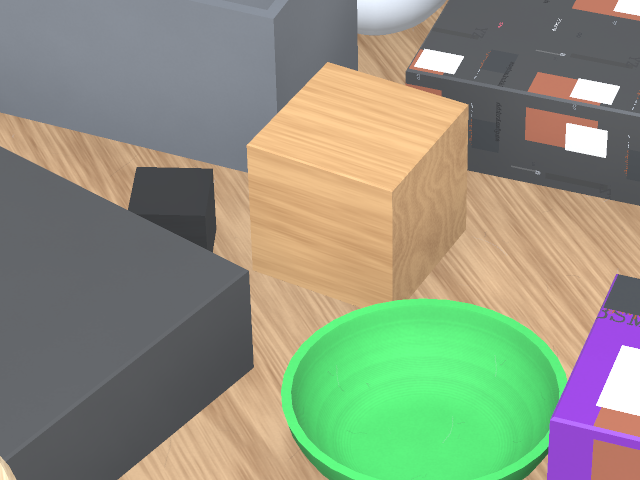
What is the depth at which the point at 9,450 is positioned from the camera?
691 millimetres

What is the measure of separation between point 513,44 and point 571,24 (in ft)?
0.08

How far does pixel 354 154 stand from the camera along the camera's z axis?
30.58 inches

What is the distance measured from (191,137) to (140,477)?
159 millimetres

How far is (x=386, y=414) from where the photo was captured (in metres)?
0.75

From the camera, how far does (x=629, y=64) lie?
0.84 metres

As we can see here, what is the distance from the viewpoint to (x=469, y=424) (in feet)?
2.46

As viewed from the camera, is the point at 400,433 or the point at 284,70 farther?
the point at 284,70

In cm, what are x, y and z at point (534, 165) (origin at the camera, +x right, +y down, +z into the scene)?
(7.3, -2.5, 84.3)

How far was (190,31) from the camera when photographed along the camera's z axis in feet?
2.72

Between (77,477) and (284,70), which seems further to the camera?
(284,70)

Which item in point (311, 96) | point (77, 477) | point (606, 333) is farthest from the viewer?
point (311, 96)

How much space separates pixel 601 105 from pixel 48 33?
19.2 centimetres

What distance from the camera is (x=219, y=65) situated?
83.3 cm

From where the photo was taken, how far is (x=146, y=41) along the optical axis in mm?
840

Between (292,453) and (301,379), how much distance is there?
0.02 metres

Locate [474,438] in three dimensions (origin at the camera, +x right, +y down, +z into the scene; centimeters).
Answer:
(4.6, 6.0, 74.4)

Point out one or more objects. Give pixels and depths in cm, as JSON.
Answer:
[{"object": "cube", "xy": [358, 187], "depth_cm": 76.8}]
